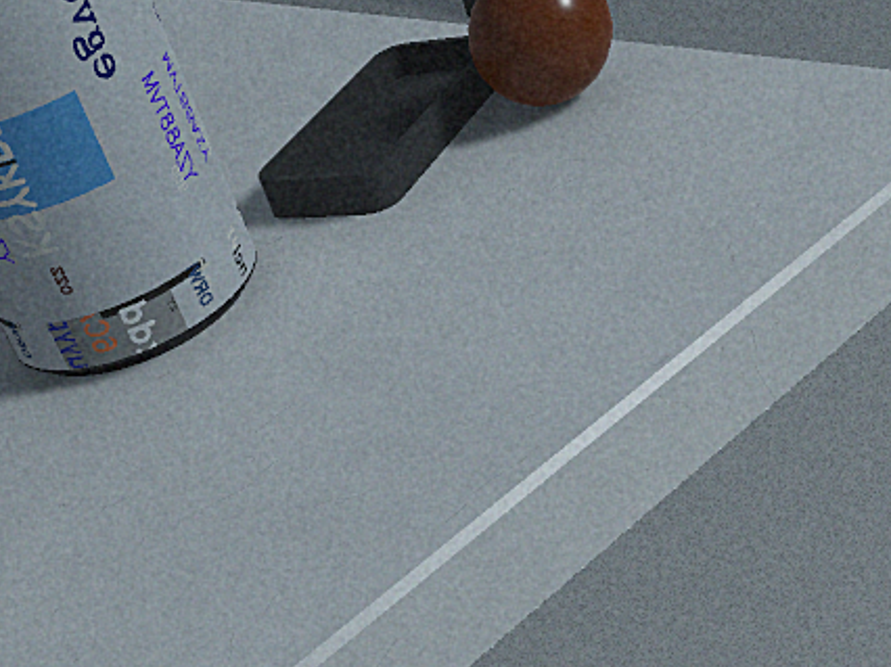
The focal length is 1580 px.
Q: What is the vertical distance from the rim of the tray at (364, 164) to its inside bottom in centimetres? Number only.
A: 1.0
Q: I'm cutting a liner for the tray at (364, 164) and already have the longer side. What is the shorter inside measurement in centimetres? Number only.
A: 4.0
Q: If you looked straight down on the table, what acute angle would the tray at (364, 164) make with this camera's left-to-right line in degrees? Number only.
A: 64
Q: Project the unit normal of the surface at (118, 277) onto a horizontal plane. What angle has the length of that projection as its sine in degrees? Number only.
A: 90
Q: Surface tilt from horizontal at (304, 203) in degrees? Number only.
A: 90
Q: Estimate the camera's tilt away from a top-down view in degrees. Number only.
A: 61
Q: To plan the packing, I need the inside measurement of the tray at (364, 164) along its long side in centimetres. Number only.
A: 8.5
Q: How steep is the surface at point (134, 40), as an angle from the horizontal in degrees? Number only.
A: 90
